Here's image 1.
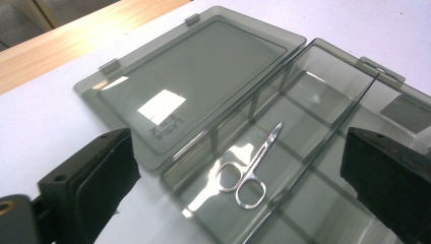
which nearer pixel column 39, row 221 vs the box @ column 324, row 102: pixel column 39, row 221
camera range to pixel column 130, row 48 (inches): 10
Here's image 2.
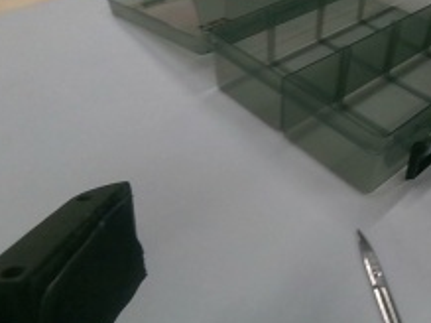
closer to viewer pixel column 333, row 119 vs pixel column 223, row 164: pixel column 333, row 119
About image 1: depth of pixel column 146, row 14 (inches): 12
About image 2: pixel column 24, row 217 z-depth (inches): 9
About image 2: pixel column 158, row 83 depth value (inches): 11
